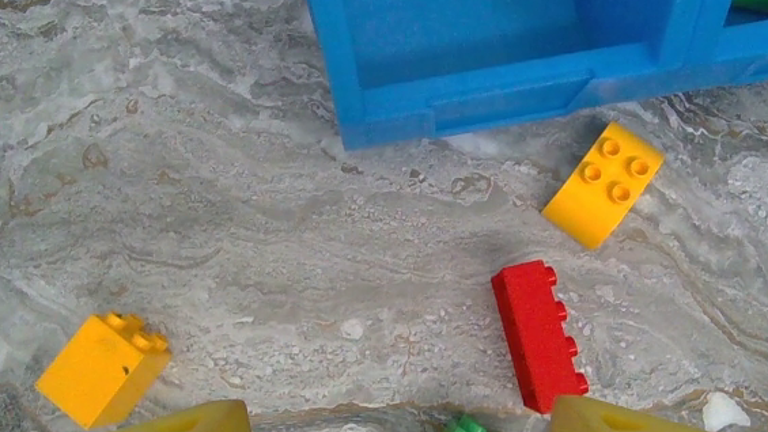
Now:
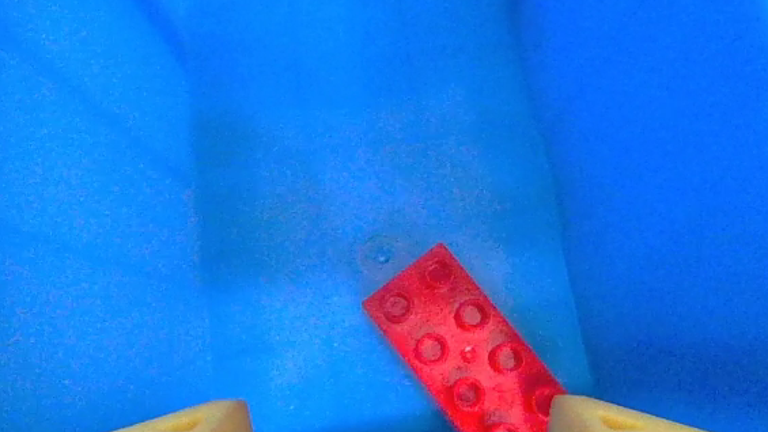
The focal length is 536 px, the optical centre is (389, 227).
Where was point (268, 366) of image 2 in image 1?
[385, 16]
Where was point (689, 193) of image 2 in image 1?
out of view
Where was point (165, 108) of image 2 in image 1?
out of view
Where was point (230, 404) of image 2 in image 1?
on the gripper
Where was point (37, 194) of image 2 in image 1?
out of view
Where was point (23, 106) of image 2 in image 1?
out of view
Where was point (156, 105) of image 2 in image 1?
out of view
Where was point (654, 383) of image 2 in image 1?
out of view
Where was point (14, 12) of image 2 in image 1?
out of view
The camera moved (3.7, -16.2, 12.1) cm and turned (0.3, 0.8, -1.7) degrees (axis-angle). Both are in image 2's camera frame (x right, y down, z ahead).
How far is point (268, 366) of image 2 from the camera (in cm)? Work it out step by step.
Match in image 1: (385, 16)
Lens distortion: small
With the camera's turn undone = (385, 16) rotated by (-0.3, -0.8, 1.7) degrees = (384, 19)
Shift in y = 19 - 366 = -347 px
Pixels from centre = 19 - 227 = -208 px
Depth = (focal length * move down - pixels from centre * move ahead) / shift = (536 * (-16.2) - (-208) * 12.1) / (-347) = (-8683.2 - (-2516.8)) / (-347) = -6166.4 / (-347) = 17.8 cm
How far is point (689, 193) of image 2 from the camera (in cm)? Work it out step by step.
Match in image 1: out of view, so can't triangulate
Depth: about 10.9 cm
